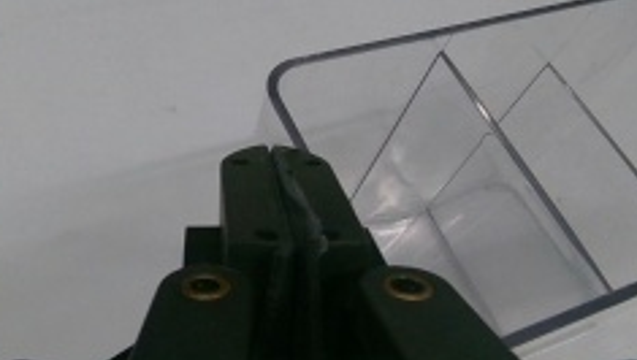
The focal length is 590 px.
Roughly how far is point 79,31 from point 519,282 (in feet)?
0.65

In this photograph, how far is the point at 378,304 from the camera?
2.89 inches

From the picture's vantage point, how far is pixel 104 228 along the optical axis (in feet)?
0.64

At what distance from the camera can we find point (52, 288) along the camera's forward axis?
18.0 cm

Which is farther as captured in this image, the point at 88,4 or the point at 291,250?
the point at 88,4

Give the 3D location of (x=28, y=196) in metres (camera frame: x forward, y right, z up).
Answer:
(0.194, -0.102, -0.006)

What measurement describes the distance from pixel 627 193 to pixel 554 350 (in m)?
0.08

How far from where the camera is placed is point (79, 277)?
184 millimetres

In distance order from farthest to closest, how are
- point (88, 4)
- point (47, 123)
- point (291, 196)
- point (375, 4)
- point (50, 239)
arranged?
1. point (375, 4)
2. point (88, 4)
3. point (47, 123)
4. point (50, 239)
5. point (291, 196)

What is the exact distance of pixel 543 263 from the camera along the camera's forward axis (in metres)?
0.23

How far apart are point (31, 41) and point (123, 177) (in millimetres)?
76

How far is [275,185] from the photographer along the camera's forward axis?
0.10 meters

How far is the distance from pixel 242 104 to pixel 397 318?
0.577ft

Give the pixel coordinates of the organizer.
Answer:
[527,152]

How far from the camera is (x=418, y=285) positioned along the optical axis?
78 mm

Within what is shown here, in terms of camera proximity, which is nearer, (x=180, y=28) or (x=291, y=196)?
(x=291, y=196)

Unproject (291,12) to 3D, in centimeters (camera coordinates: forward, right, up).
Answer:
(27.0, -1.3, 7.6)

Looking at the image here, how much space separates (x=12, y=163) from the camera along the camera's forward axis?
7.81 inches
